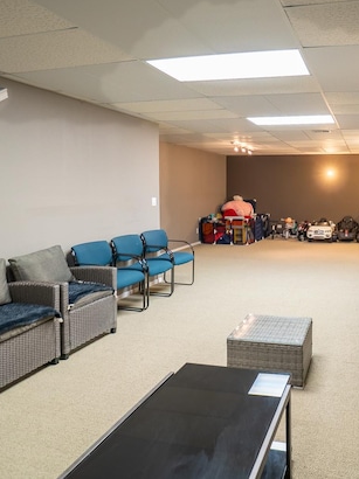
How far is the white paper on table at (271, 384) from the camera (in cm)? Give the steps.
Edge pixels: (253, 383), (287, 386)
True size ≈ 18.1 cm
Size in the image = √((287 - 253)² + (386 - 383)²) = 34 px
Focal length ≈ 460 px
Distance = focal length × true size / size in the image = 460 × 18.1 / 34 = 244.9 cm
